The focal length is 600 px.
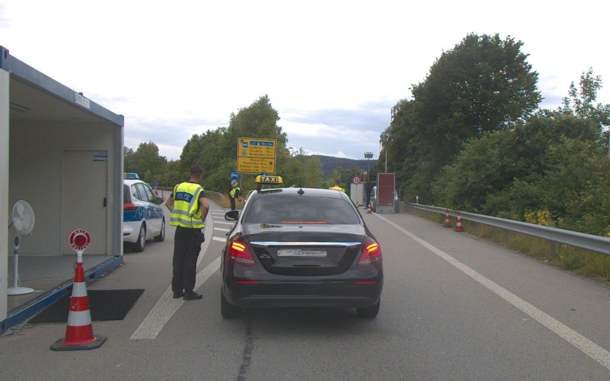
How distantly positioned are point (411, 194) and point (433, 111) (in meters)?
7.71

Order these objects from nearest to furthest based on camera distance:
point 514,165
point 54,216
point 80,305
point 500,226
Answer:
point 80,305 < point 54,216 < point 500,226 < point 514,165

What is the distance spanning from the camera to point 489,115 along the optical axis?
39.9 metres

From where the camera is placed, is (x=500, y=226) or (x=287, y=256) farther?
(x=500, y=226)

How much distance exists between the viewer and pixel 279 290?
5979 millimetres

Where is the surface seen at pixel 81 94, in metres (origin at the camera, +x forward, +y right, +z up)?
(9.04, -3.33, 1.36)

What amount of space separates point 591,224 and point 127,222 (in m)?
10.5

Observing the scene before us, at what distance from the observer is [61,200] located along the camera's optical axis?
39.1 feet

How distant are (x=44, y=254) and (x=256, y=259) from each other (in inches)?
293

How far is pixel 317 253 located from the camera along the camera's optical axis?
6.18 meters

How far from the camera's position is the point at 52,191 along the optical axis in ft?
38.9

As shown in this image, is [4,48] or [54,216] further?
[54,216]

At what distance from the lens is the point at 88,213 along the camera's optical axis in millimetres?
11997

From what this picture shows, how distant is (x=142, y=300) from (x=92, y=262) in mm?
4219

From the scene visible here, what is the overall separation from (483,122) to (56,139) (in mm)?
35295

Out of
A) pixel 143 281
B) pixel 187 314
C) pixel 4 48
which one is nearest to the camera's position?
pixel 4 48

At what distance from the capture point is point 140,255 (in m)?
13.5

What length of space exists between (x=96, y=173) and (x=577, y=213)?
1364 centimetres

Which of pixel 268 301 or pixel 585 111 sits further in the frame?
pixel 585 111

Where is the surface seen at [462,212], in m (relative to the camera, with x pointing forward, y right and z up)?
(23.21, 6.15, -0.83)

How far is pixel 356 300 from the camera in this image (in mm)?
5969

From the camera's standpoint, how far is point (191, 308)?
24.8 ft

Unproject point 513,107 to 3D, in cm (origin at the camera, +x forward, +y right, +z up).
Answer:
(3940, 1394, 530)
